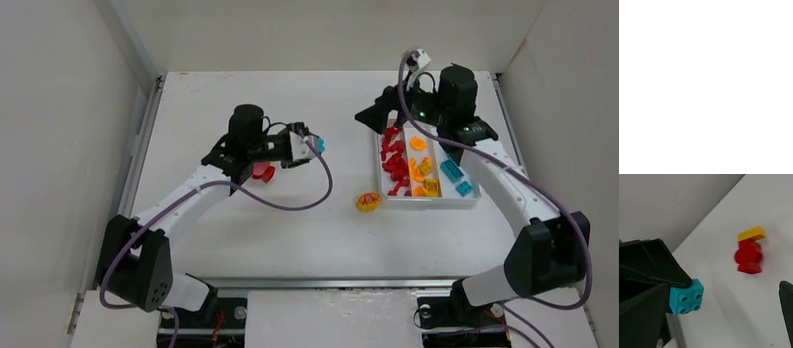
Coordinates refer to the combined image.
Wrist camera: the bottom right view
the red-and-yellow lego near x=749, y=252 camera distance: 43.8 cm
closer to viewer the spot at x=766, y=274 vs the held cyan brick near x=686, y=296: the held cyan brick near x=686, y=296
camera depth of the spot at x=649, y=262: 22.9 cm
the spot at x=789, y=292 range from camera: 11.8 cm
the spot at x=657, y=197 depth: 73.6 cm
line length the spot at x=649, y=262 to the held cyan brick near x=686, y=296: 6.1 cm
